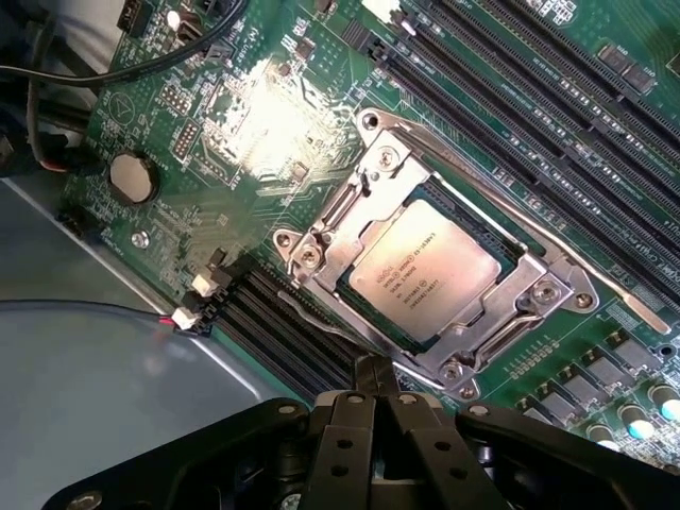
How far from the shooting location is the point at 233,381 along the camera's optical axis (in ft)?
0.605

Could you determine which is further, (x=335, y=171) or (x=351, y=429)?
(x=335, y=171)

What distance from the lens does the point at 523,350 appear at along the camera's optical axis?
0.153m

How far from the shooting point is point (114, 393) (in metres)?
0.149

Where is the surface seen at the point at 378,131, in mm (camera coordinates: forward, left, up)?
(141, -13, 43)

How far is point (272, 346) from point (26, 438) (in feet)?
0.291

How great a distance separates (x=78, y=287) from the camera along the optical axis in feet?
0.563

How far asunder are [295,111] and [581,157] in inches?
3.68

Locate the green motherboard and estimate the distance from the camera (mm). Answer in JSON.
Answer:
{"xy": [266, 128], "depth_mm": 153}

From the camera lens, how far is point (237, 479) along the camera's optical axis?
0.302ft

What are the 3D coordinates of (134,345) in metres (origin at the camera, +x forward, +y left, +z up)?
(0.168, 0.083, -0.035)

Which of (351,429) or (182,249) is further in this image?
(182,249)

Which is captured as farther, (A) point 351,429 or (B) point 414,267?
(B) point 414,267

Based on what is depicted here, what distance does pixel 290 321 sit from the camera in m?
0.176

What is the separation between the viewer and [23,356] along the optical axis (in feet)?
0.458

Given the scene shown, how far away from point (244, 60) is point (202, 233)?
0.071 meters

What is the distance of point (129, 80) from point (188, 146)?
3.6 centimetres

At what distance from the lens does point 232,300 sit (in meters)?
0.177

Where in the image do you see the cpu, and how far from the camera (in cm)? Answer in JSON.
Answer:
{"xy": [422, 270], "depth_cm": 14.5}
